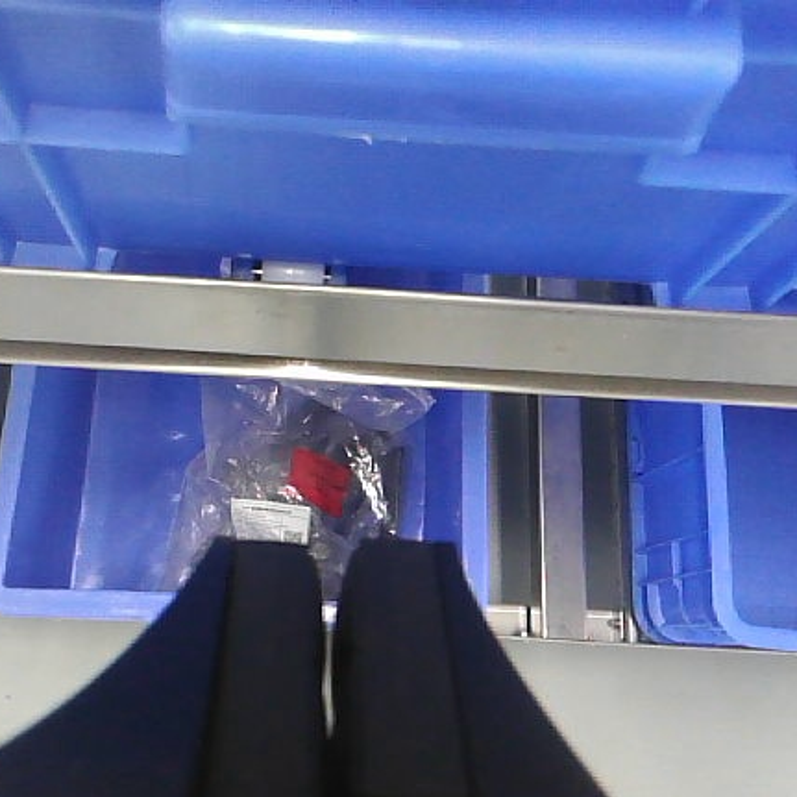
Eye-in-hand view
<question>Grasp planning: width of the red label, in cm?</question>
<answer>~5.6 cm</answer>
<question>In this picture, how far from the camera is the blue crate at [716, 152], in cm?</question>
<answer>~22.7 cm</answer>
<question>Let me check the distance from the red label at [320, 479] to the blue crate at [716, 152]. I need it in cm.</question>
<answer>~57.6 cm</answer>
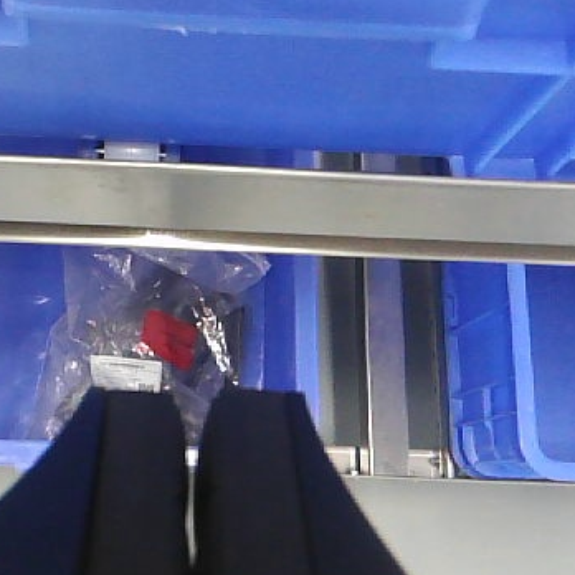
<question>In this picture, how far from the camera is the red label, in cm?</question>
<answer>~78.4 cm</answer>
<question>Let me check the distance from the blue crate at [357, 68] to the red label at [169, 336]. I need it in cm.</question>
<answer>~55.8 cm</answer>
